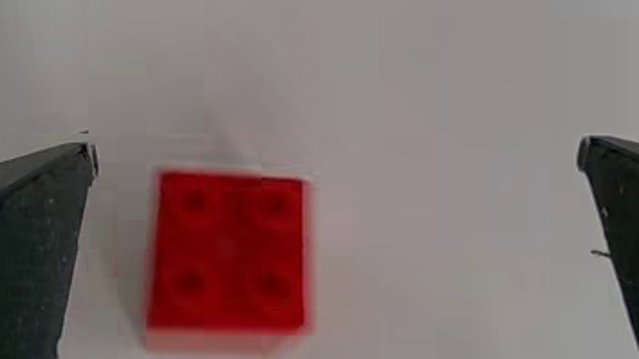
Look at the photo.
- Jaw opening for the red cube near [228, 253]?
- ~3.1cm
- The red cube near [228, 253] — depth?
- ~13.8cm
